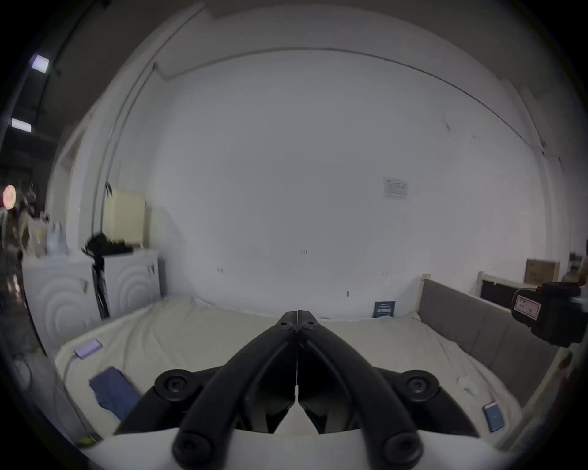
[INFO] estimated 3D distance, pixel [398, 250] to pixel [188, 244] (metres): 1.70
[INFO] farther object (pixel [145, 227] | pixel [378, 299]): pixel [145, 227]
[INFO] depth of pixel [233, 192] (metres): 1.27
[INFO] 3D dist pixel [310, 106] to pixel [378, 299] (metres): 1.65
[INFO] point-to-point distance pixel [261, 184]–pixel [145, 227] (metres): 1.34
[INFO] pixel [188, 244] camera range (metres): 1.31
